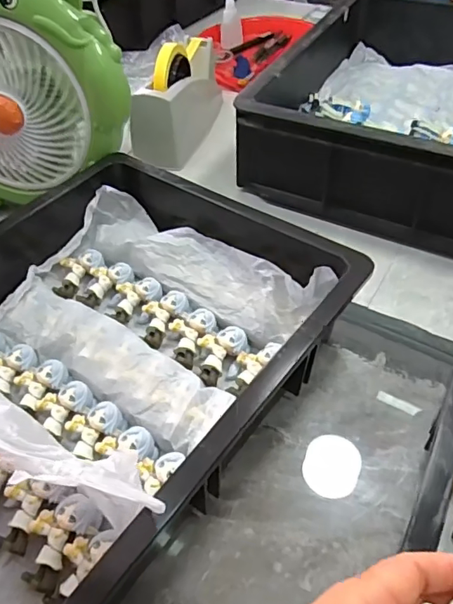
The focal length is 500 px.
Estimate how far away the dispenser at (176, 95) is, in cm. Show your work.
Opposite edges: (212, 41), (141, 160)
Actual size: about 19.2 cm
Apparent size = sqrt((212 - 141)^2 + (160 - 41)^2) = 139 px
Depth = focal length * actual size / apparent size = 500 * 19.2 / 139 = 69.1 cm
